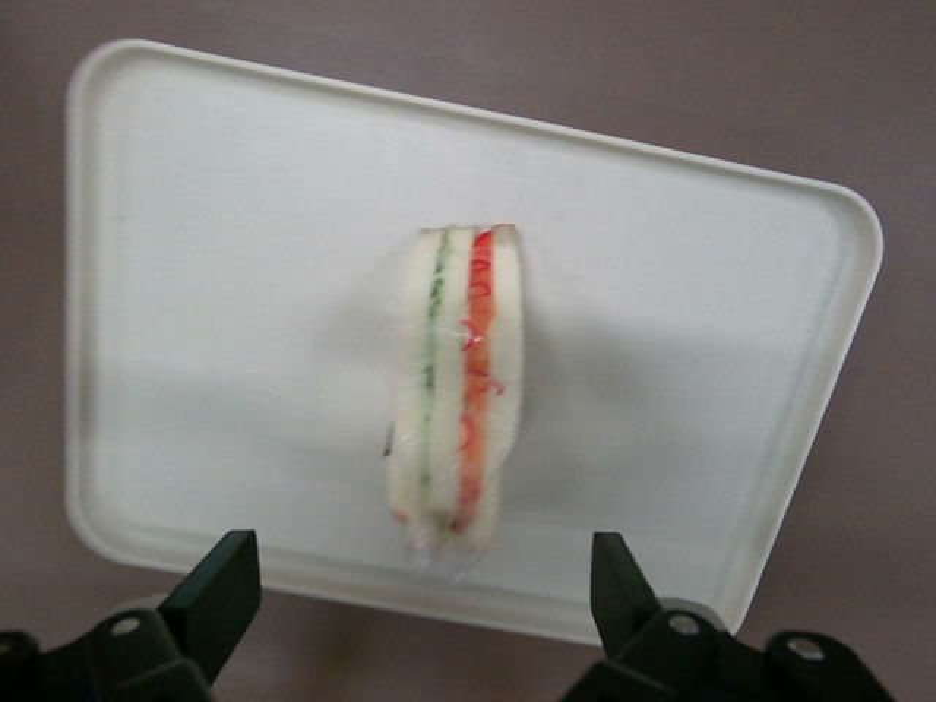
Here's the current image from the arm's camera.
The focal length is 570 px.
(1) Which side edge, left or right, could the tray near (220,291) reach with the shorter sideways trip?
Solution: left
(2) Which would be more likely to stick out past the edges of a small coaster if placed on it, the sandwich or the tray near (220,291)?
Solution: the tray
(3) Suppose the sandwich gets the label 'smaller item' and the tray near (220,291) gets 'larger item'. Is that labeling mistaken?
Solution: no
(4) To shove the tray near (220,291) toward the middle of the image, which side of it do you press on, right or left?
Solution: left
